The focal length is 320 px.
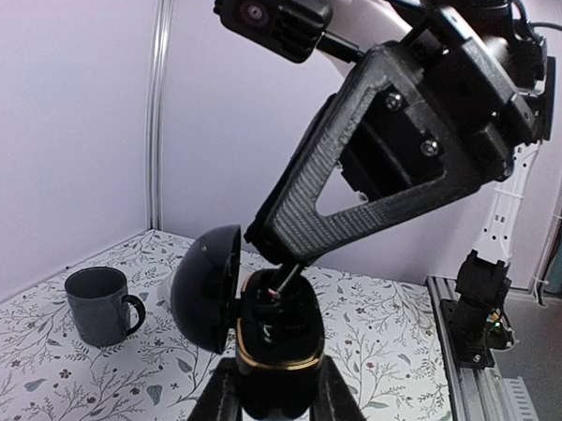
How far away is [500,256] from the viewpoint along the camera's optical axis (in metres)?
0.393

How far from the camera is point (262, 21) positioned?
0.125m

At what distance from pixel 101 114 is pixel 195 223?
37.0 centimetres

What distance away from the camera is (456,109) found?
103mm

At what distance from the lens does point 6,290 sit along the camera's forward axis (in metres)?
0.426

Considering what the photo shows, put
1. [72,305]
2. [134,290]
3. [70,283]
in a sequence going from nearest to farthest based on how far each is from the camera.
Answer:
[72,305], [70,283], [134,290]

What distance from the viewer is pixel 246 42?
0.670m

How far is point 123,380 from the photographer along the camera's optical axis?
32.4 cm

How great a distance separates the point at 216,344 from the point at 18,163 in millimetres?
586

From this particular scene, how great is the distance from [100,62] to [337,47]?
655 millimetres

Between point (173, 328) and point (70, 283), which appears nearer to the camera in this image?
point (70, 283)

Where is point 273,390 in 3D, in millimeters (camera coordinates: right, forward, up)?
(-1, 65, -41)

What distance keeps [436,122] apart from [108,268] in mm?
453

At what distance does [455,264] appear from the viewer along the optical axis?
2.169ft

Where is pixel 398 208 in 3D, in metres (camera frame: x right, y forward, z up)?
(0.039, 0.100, 0.001)

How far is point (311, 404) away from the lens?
69mm

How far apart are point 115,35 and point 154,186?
413 millimetres

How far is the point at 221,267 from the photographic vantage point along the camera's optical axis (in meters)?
0.083

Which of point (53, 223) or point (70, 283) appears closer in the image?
point (70, 283)

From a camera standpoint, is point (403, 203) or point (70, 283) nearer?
point (403, 203)

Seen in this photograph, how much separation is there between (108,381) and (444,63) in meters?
0.439

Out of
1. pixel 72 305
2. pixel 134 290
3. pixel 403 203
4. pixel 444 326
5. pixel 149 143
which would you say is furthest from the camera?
pixel 149 143

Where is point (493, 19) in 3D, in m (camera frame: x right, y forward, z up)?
(0.118, 0.128, 0.105)
